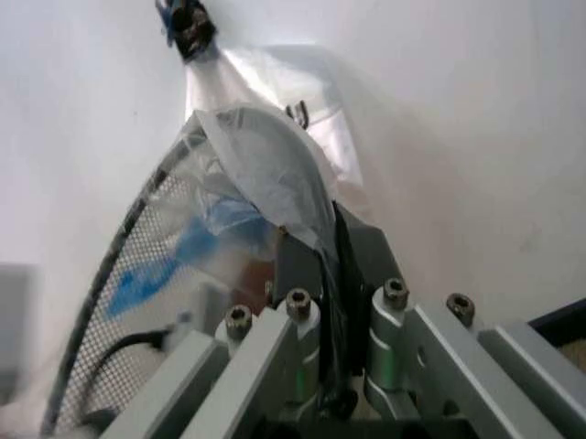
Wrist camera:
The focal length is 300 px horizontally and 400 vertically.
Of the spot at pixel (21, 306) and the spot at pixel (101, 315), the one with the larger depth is the spot at pixel (21, 306).
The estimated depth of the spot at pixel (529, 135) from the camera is 39.1 cm.
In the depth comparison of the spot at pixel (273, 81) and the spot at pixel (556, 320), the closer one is the spot at pixel (273, 81).
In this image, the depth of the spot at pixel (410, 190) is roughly 42.7 cm.
